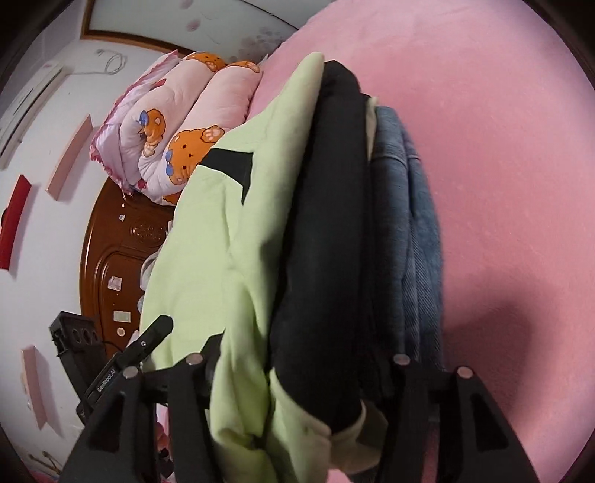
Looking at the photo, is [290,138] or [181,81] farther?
[181,81]

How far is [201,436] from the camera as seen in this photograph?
0.04 meters

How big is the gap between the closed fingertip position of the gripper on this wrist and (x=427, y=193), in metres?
0.12

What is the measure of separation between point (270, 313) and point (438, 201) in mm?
129

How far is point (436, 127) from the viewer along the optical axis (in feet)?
0.45

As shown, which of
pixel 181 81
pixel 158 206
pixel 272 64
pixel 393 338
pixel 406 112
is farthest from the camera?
pixel 158 206

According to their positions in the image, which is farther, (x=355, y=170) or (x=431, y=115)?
(x=431, y=115)

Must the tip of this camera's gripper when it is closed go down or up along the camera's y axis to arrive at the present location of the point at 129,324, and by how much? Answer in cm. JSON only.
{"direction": "down", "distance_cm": 29.2}

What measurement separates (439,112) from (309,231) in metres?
0.17

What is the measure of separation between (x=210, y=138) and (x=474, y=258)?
707mm

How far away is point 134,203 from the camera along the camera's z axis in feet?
2.84

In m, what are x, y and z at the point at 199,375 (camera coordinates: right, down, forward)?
(-0.036, 0.045, 0.070)

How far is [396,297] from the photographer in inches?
4.30

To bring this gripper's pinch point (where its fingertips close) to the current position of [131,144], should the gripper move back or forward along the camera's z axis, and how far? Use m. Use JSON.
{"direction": "forward", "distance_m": 0.462}

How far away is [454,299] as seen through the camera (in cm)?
10.7

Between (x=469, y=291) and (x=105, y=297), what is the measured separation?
3.891 ft

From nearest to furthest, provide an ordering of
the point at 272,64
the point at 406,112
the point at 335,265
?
the point at 335,265, the point at 406,112, the point at 272,64

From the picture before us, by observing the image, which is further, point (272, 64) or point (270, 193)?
point (272, 64)

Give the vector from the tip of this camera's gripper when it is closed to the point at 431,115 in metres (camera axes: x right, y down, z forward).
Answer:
(0.112, -0.154, 0.014)

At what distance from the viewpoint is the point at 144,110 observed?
524 mm

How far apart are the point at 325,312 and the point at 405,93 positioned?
0.23 meters

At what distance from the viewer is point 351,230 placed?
79 mm

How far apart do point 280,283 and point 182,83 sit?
901mm

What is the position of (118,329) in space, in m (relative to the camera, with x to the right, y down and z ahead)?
(-0.831, 0.351, 0.764)

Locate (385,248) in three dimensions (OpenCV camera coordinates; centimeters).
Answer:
(4.7, -0.3, 11.8)

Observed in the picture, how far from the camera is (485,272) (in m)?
0.10

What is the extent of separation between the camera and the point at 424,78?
151 mm
